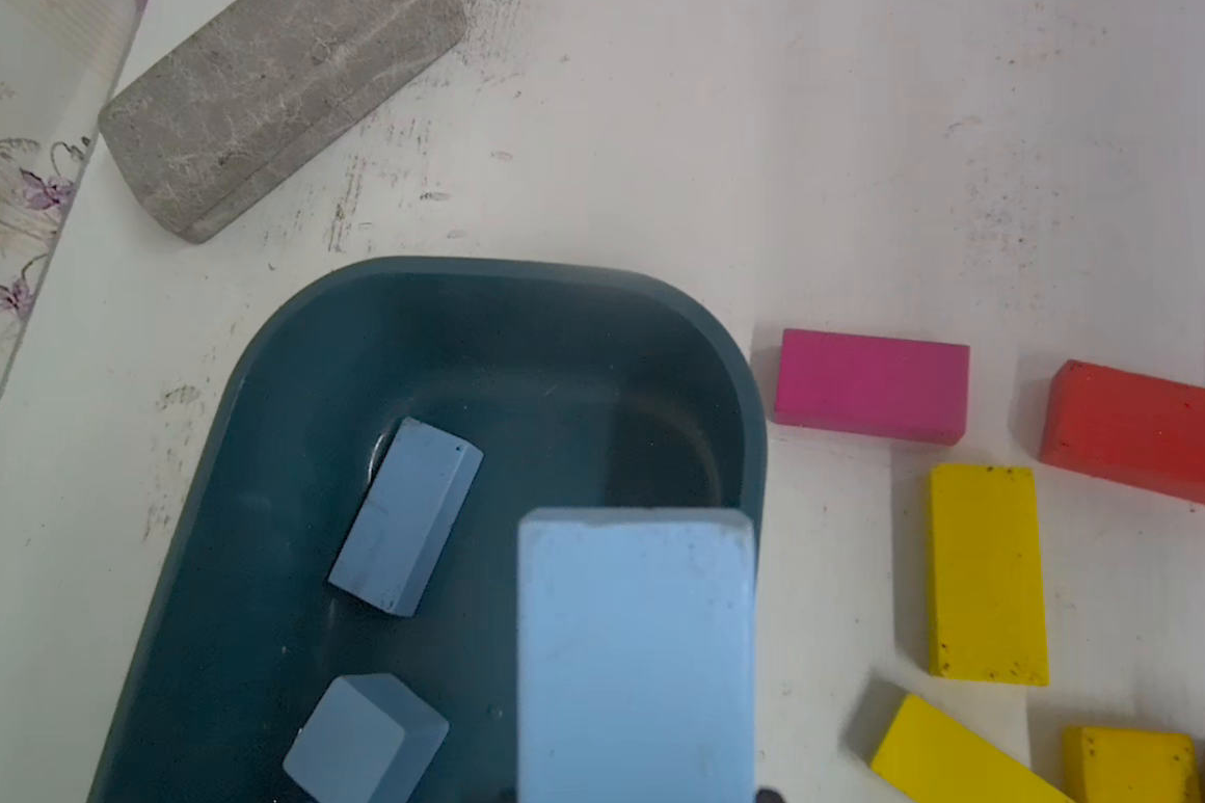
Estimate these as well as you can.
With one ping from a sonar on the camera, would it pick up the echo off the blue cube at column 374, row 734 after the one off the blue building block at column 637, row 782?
yes

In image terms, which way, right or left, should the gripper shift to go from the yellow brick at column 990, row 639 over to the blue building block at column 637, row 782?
left

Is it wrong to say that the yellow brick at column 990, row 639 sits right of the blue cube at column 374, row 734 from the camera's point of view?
no

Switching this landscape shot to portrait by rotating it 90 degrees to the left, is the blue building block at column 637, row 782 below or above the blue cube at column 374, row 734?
above

